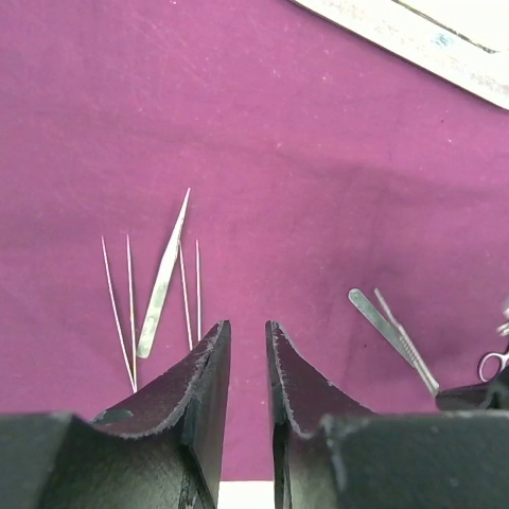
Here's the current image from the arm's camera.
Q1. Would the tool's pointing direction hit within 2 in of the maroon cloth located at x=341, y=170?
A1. Nope.

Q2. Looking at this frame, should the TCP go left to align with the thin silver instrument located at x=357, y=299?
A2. Nope.

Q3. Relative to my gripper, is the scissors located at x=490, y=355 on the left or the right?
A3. right

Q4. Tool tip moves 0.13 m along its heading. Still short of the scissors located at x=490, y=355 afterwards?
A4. Nope.

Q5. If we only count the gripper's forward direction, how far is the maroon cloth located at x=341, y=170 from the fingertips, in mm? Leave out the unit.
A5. 178

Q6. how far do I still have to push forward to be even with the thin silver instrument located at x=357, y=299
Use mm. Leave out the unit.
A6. 118

